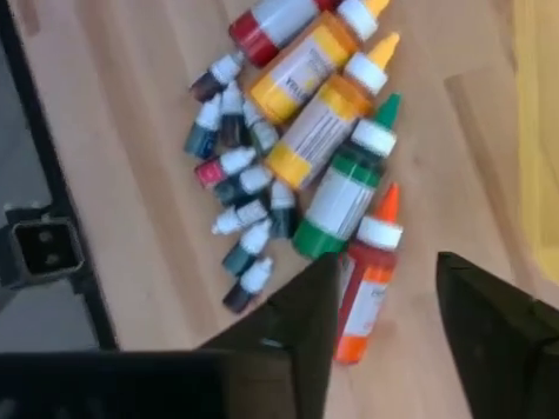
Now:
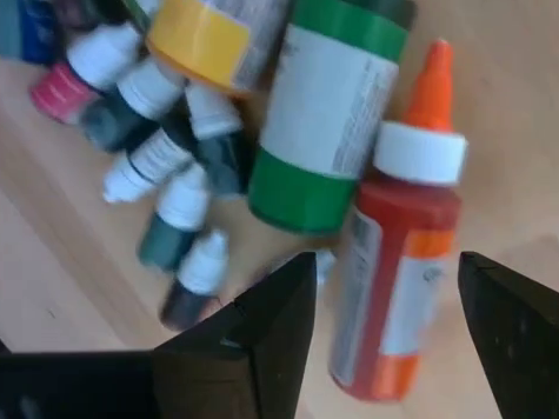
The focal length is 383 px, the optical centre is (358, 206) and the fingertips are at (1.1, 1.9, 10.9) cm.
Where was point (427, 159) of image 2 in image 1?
[383, 235]
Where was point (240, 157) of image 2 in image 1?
[291, 219]
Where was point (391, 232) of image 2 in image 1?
[359, 268]
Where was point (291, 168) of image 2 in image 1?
[316, 230]
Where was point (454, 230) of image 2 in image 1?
[392, 271]
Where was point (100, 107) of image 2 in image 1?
[227, 183]
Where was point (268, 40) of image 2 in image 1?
[318, 170]
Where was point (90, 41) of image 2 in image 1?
[232, 153]
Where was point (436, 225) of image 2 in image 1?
[383, 267]
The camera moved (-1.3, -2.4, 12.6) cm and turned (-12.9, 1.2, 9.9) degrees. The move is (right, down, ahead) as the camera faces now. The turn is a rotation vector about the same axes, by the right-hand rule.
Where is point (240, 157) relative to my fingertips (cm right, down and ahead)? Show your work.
In image 1: (291, 219)
Lens distortion: small
With the camera's turn undone = (291, 219) rotated by (12.9, -1.2, -9.9) degrees = (277, 145)
Disparity in x = 277 - 240 = 37 px
Pixels from centre = 277 - 358 = -81 px
Depth = (focal length × move right - pixels from centre × move ahead) / disparity = (383 × (-1.3) - (-81) × 12.6) / 37 = (-497.9 - (-1020.6)) / 37 = 522.7 / 37 = 14.1 cm
Right of the camera = (x - centre x) × depth / focal length = (240 - 358) × 14.1 / 383 = -4.3 cm
Down from the camera = (y - centre y) × depth / focal length = (157 - 206) × 14.1 / 383 = -1.8 cm
Offset = (right, down, depth) - fingertips = (-4.3, -1.8, 14.1) - (1.1, 1.9, 10.9) = (-5.4, -3.7, 3.2) cm
Between the fingers? no
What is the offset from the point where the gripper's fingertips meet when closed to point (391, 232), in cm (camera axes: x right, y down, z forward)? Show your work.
In image 1: (359, 268)
Lens distortion: small
With the camera's turn undone = (359, 268) rotated by (12.9, -1.2, -9.9) degrees = (354, 181)
Disparity in y = 181 - 232 = -51 px
Pixels from centre = 181 - 206 = -25 px
Depth = (focal length × move down - pixels from centre × move ahead) / disparity = (383 × (-2.4) - (-25) × 12.6) / (-51) = (-919.2 - (-315)) / (-51) = -604.2 / (-51) = 11.8 cm
Right of the camera = (x - centre x) × depth / focal length = (391 - 358) × 11.8 / 383 = 1.0 cm
Down from the camera = (y - centre y) × depth / focal length = (232 - 206) × 11.8 / 383 = 0.8 cm
Offset = (right, down, depth) - fingertips = (1.0, 0.8, 11.8) - (1.1, 1.9, 10.9) = (-0.1, -1.1, 0.9) cm
Between the fingers? maybe
